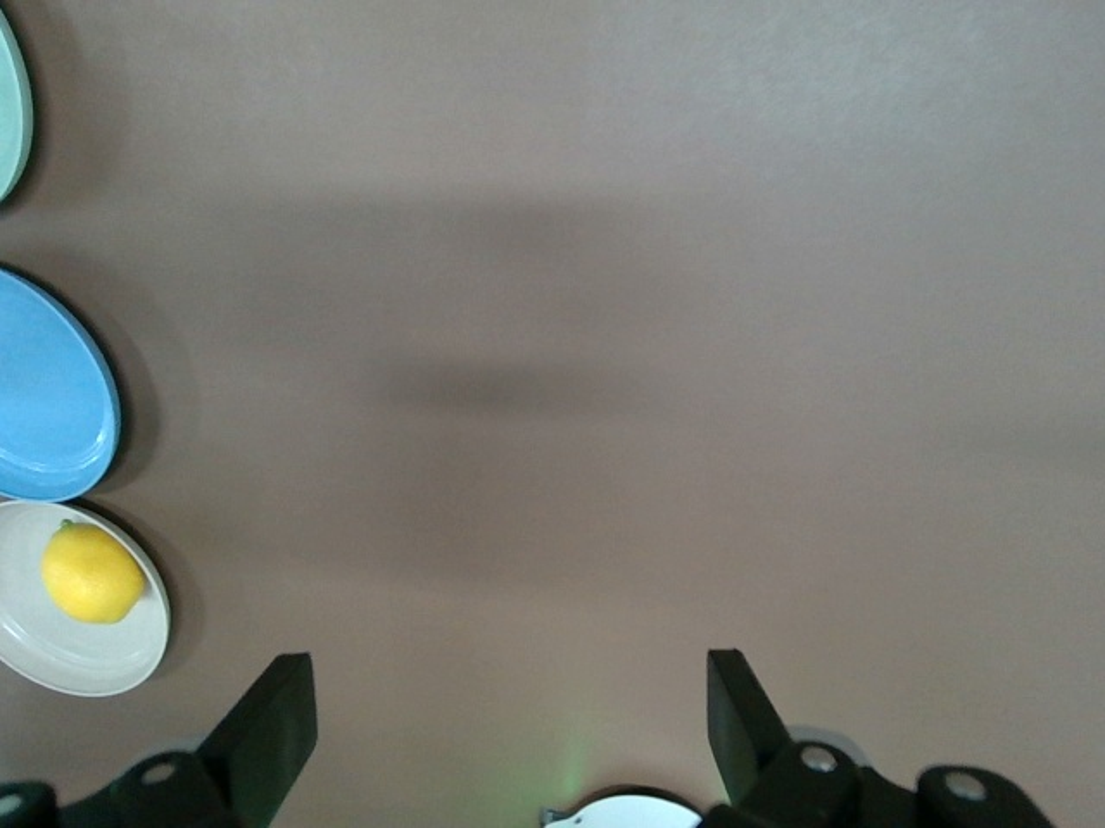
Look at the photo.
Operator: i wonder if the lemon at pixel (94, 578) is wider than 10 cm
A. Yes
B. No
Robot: B
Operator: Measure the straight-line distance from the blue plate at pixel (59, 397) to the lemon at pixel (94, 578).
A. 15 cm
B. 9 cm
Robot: A
